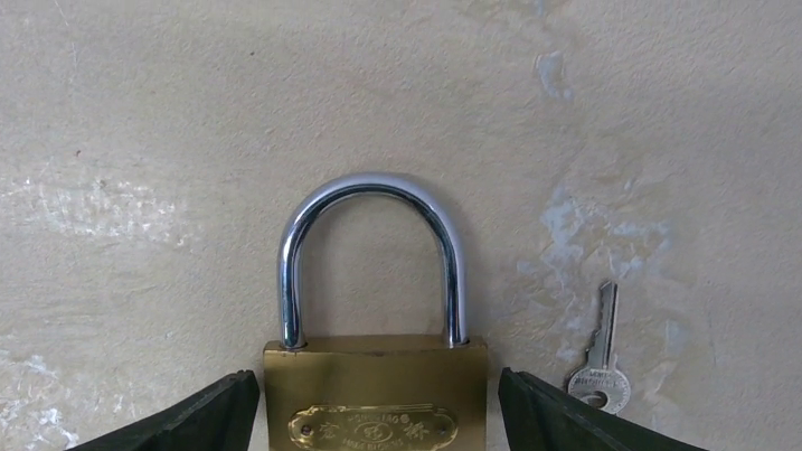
> Is this statement false or true: the brass padlock near (375, 396) is not to the left of the key near (598, 385)?
false
> Suppose the frame gets spun around a half turn. Would the steel shackle near (381, 184) then be to the right or left of the key near (598, 385)?
right
> With a dark bar growing down from the image's top, would the steel shackle near (381, 184) stay uncovered longer than the key near (598, 385)?
no
